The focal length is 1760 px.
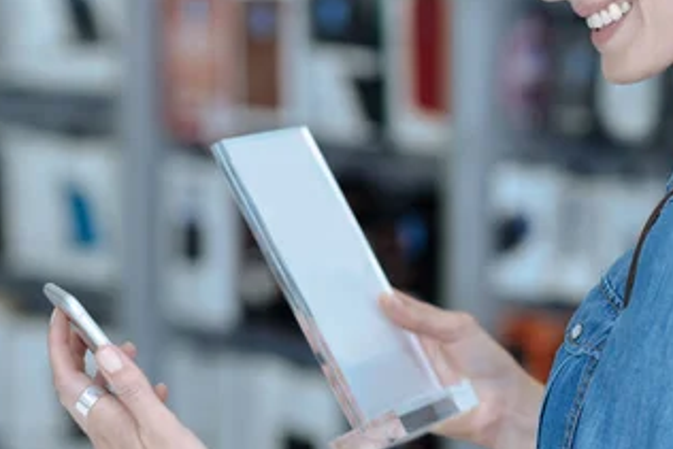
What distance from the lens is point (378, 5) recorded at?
12.5ft

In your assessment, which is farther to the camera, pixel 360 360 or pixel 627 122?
pixel 627 122

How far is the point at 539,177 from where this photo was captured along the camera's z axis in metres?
3.65

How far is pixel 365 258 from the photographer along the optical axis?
5.61 ft

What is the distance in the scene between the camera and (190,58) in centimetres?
408

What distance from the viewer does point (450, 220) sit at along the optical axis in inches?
146

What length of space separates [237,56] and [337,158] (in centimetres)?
41

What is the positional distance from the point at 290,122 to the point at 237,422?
0.72 m

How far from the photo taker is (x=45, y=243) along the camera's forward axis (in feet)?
14.6

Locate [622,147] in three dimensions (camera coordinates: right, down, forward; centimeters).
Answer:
(63, -17, 386)

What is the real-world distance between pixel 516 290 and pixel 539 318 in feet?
0.25

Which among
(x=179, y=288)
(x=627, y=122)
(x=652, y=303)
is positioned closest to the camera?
(x=652, y=303)

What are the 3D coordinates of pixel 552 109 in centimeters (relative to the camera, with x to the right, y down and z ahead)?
(45, -24, 361)

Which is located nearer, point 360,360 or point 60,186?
point 360,360

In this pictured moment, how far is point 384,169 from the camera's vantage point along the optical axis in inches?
169

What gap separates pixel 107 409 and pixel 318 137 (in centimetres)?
265

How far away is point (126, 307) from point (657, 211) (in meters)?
3.07

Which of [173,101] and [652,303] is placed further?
[173,101]

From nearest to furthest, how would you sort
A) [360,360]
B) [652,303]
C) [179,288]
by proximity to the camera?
[652,303] → [360,360] → [179,288]

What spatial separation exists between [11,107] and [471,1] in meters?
1.79

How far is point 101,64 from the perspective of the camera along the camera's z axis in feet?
14.2

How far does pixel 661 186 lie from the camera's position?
12.1 ft

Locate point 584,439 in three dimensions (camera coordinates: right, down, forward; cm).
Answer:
(18, 16, 126)
